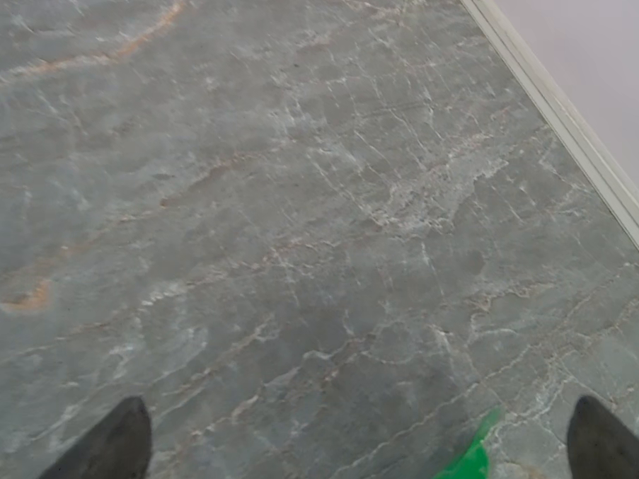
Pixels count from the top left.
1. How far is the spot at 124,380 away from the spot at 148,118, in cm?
14.5
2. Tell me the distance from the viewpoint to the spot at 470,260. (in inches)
10.3
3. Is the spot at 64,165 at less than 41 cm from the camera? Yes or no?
yes
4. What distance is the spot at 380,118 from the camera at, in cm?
30.6
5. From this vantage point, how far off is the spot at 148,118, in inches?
11.6
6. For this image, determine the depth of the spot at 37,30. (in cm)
32.7
